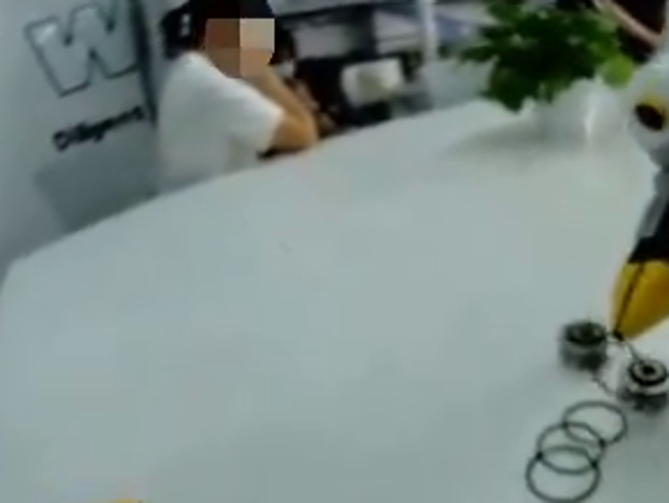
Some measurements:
Operator: When you look at this picture and think about how far things are from the camera, which would you say is nearer, the potted plant at 543,58 or the point at 437,308?
a: the point at 437,308 b: the potted plant at 543,58
Robot: a
Operator: Looking at this photo, is the point at 307,310 or the point at 42,162 farther from where the picture was taken?
a: the point at 42,162 b: the point at 307,310
Robot: a
Operator: Find the depth of the point at 441,347.
a: 180.1 cm b: 84.0 cm c: 39.2 cm
Robot: c
Operator: Of the point at 624,206 and the point at 130,236, which has the smaller depth?
a: the point at 624,206 b: the point at 130,236
Robot: a
Operator: What's the range from the camera to the point at 134,361?
a: 47.7 cm b: 100.4 cm
Robot: a
